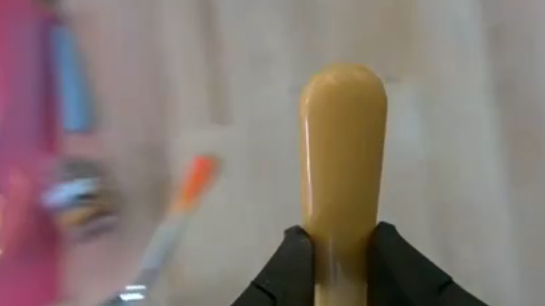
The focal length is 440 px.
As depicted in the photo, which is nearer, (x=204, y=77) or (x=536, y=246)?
(x=536, y=246)

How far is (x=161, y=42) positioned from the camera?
0.332 metres

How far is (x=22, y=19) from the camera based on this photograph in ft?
1.043

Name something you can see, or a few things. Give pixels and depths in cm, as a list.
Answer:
- tan wooden handle (338,179): 8.9 cm

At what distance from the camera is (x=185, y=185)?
1.050 ft

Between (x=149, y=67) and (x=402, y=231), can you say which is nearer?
(x=402, y=231)

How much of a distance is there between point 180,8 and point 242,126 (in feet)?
0.332

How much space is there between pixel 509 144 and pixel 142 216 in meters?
0.260

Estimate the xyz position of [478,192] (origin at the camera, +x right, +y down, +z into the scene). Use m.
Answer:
(0.132, 0.025, 0.272)

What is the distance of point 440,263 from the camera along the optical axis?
276mm

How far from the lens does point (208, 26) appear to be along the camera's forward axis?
323 millimetres

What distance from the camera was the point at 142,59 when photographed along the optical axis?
0.335 meters

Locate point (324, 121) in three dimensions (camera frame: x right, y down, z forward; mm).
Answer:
(10, -6, 85)

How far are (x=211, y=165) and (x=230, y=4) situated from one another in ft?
0.384

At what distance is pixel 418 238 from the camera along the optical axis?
280 mm

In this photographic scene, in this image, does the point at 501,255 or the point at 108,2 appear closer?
the point at 501,255

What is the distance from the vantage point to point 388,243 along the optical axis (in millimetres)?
90

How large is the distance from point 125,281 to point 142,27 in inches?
7.57
